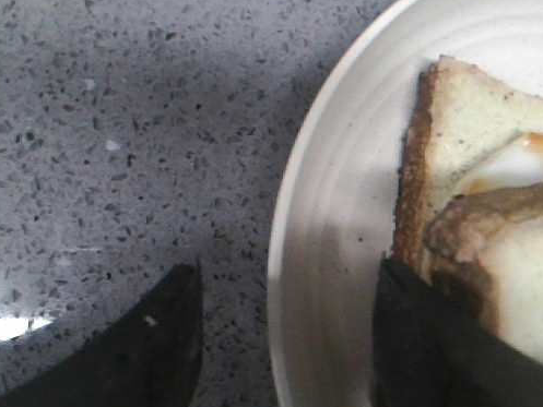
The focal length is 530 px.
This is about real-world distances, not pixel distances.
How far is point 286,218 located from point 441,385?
53 millimetres

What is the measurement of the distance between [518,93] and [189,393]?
0.384 feet

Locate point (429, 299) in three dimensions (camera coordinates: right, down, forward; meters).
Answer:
(0.029, 0.018, 0.099)

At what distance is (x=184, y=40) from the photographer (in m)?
0.149

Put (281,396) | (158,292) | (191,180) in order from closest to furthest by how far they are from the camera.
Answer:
(158,292)
(281,396)
(191,180)

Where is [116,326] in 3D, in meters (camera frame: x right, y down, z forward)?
(-0.025, 0.020, 0.090)

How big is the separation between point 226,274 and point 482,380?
0.086 metres

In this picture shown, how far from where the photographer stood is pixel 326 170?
147mm

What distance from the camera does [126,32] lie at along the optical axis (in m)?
0.146

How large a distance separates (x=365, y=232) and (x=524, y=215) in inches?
2.23

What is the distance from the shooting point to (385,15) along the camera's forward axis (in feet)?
0.439

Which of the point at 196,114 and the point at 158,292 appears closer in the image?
the point at 158,292

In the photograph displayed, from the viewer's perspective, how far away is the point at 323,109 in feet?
0.421

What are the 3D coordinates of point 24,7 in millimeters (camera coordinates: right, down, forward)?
(-65, -52, 141)

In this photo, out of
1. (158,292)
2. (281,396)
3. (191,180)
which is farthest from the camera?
(191,180)

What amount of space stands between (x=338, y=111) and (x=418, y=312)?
0.064m

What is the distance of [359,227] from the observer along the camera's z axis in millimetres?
156

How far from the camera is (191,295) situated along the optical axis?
0.110 meters

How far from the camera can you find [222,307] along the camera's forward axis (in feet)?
0.486

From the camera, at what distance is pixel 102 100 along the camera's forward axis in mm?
144

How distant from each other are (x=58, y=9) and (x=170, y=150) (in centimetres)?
4.7

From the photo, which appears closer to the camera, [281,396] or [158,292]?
[158,292]
